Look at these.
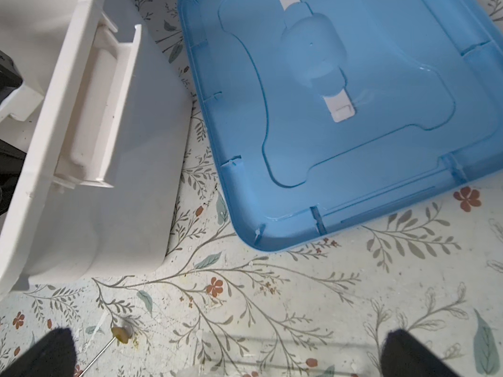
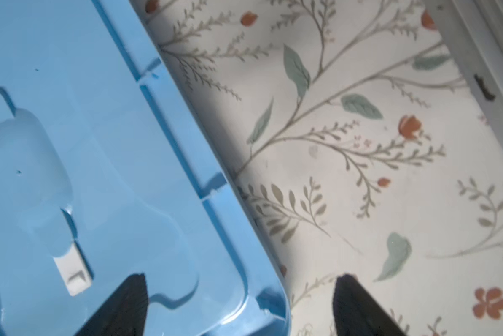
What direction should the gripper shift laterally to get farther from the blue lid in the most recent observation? Right
